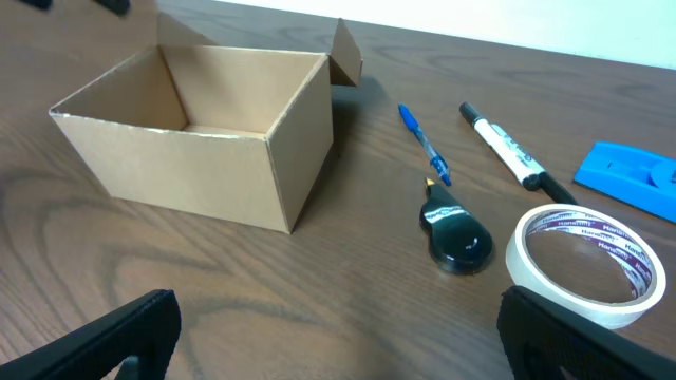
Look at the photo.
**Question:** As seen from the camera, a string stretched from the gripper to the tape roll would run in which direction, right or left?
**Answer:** right

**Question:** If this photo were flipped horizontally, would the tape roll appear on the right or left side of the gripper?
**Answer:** left

